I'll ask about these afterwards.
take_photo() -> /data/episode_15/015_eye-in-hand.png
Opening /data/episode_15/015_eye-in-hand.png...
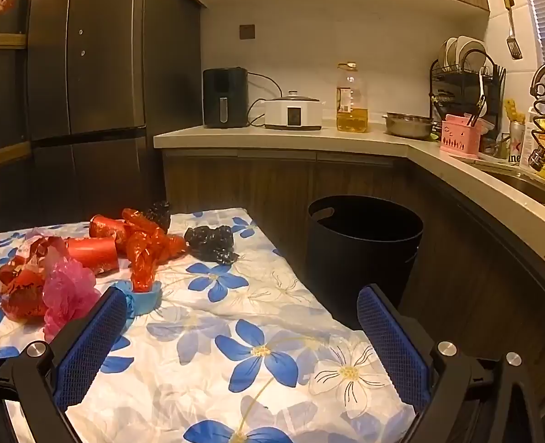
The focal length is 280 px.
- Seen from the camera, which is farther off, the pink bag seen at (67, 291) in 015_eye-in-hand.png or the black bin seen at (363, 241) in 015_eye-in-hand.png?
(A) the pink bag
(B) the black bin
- B
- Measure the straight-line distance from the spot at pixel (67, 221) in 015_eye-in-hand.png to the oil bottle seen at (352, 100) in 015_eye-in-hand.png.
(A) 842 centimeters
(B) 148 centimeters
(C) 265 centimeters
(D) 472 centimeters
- B
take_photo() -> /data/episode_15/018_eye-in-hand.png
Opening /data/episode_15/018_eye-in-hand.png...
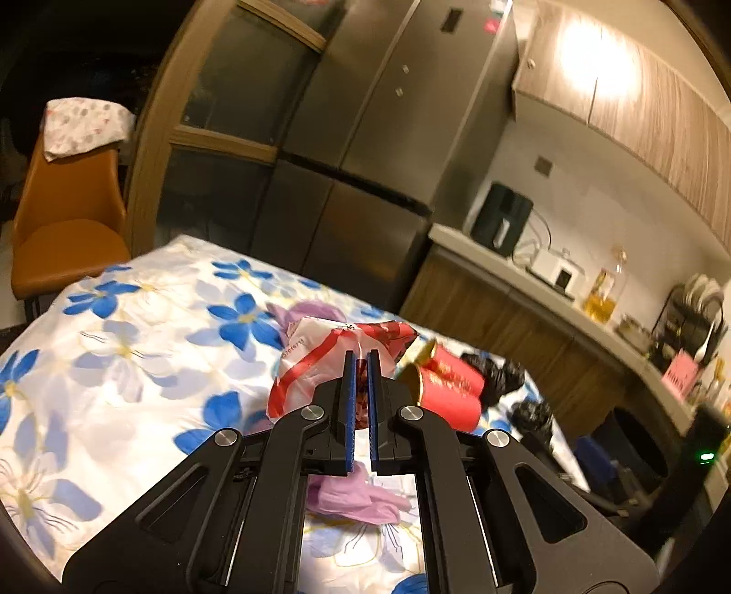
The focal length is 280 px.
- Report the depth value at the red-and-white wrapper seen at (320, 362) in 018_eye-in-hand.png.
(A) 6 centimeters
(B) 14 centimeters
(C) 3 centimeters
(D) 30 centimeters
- B
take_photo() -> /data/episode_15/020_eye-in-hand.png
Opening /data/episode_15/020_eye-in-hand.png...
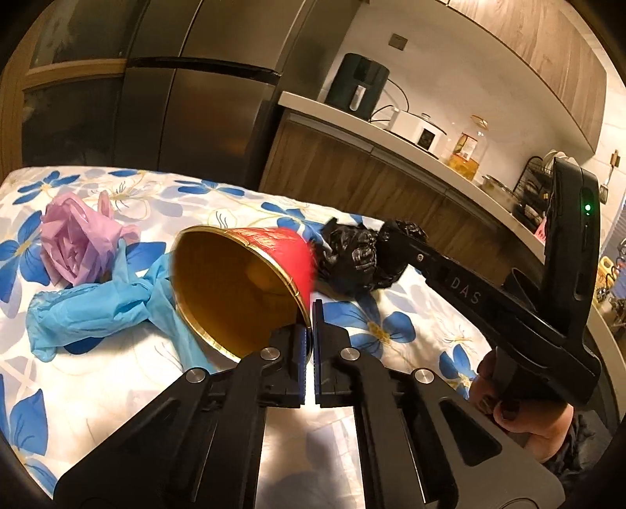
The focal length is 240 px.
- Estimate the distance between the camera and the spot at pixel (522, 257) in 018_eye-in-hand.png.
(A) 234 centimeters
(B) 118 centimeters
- B
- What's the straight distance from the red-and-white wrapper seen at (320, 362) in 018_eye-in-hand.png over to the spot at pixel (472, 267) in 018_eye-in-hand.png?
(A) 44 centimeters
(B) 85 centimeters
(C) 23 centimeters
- B
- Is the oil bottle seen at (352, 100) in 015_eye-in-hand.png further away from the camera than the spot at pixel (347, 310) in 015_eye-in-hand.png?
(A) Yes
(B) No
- A
